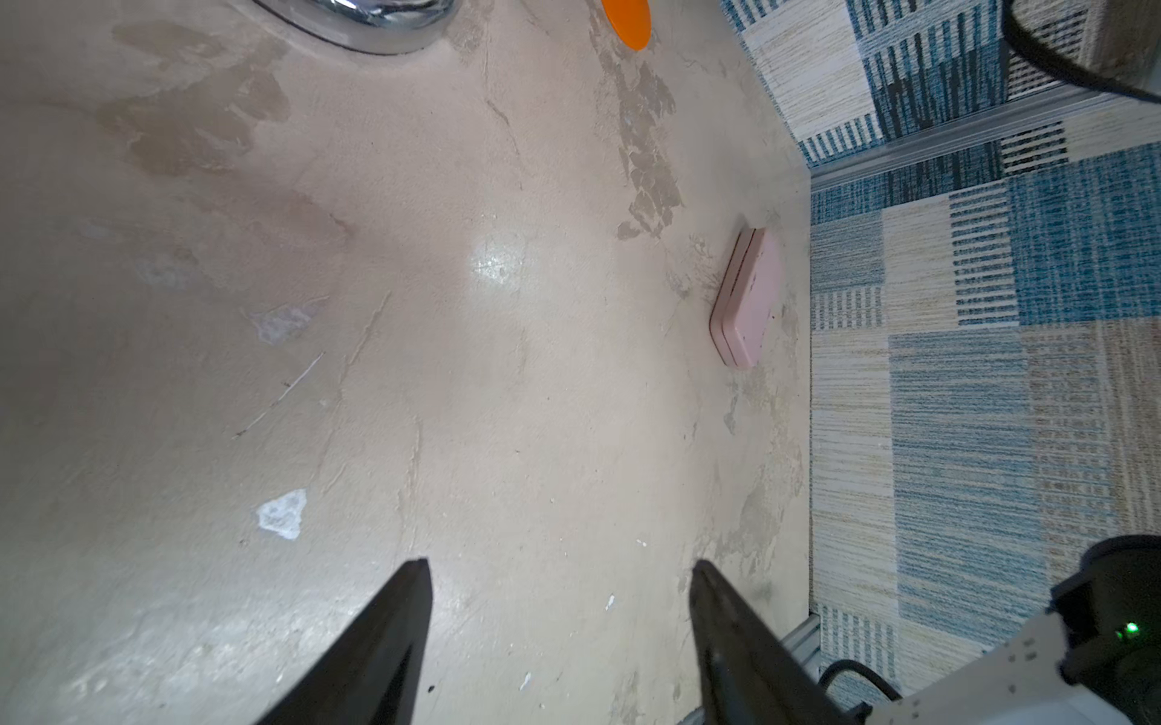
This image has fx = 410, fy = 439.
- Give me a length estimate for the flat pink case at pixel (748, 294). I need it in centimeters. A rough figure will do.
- 16 centimeters.
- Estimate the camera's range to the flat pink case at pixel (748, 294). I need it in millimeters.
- 427 millimeters.
